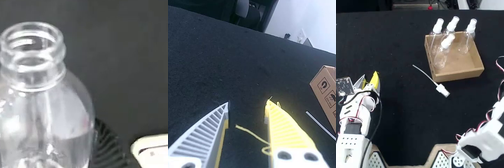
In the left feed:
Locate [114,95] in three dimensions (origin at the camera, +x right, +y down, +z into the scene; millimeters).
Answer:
(20, 8, 198)

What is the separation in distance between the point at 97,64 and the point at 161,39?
0.138 feet

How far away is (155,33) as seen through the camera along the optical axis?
188 millimetres

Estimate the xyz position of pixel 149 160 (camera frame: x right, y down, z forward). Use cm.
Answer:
(4.7, 5.6, 21.9)

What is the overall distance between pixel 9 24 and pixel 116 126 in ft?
0.33

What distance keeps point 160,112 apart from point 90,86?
2.08 inches

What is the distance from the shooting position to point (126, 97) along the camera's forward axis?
0.20 m

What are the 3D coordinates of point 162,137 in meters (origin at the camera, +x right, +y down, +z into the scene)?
(0.054, 0.038, 0.214)

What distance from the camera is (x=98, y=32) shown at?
0.18 metres

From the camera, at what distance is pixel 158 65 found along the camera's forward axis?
196mm

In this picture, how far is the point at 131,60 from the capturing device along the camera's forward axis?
19.2cm

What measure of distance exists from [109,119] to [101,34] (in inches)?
2.33

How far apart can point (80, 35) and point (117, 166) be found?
9.8 centimetres

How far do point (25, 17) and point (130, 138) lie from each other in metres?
0.11

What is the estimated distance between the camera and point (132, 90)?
198mm

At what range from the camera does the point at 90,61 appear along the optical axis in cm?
18.7

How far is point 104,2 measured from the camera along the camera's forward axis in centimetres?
17.7

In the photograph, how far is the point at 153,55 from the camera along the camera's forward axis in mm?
193
